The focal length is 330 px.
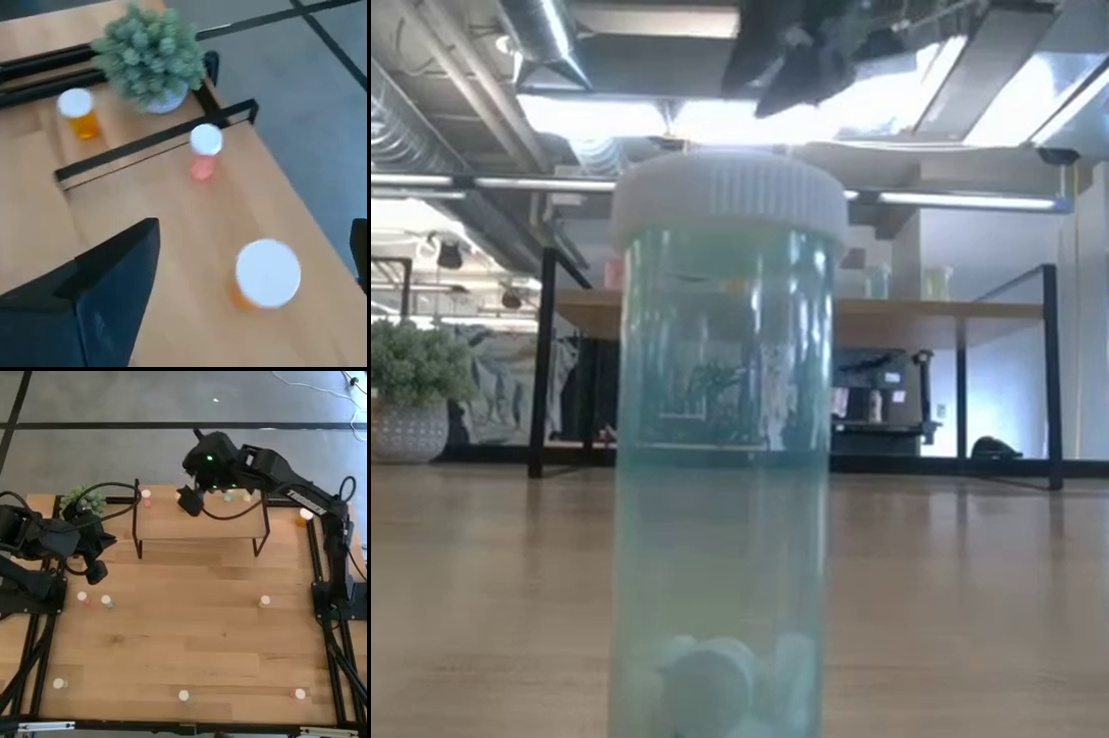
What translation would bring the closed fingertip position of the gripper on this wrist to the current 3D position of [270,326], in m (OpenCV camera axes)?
(0.048, 0.099, 0.156)

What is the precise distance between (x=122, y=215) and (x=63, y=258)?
17.4cm

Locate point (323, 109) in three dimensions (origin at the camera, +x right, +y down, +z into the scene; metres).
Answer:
(0.683, -0.360, 1.541)

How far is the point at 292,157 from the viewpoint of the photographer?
1.422 m

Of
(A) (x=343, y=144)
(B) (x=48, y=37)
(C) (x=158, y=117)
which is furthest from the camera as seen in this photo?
(A) (x=343, y=144)

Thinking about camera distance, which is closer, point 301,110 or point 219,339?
point 219,339

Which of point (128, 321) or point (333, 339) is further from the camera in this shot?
point (333, 339)

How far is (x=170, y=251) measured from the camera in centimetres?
29.3

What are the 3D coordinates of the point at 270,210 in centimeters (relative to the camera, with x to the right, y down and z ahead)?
(8.4, 2.6, 30.9)

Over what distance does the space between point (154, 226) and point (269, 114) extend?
151.9cm

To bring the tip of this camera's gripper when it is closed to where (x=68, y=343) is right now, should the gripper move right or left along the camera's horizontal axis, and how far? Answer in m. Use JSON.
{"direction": "left", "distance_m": 0.043}

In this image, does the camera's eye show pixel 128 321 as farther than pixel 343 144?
No

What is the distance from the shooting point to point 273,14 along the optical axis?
1.863 metres

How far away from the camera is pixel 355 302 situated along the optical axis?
0.268 m

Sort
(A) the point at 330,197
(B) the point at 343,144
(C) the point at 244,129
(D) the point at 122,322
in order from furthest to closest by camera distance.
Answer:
1. (B) the point at 343,144
2. (A) the point at 330,197
3. (C) the point at 244,129
4. (D) the point at 122,322

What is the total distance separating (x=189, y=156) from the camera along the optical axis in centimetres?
33.7

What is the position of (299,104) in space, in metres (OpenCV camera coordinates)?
(0.564, -0.385, 1.556)

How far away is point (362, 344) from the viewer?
25.4cm

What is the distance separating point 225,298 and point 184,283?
0.036 m

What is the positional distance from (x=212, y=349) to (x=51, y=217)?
296 millimetres

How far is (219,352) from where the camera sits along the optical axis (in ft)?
0.840

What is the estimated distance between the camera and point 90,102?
46.8cm

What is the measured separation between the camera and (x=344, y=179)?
1370 millimetres

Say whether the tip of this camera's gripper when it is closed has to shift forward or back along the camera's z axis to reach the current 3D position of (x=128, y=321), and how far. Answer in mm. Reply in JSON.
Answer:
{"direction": "back", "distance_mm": 23}

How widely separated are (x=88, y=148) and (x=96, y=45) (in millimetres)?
146

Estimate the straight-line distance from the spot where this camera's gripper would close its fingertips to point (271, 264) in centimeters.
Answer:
12.7

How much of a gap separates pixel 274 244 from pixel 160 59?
12.09 inches
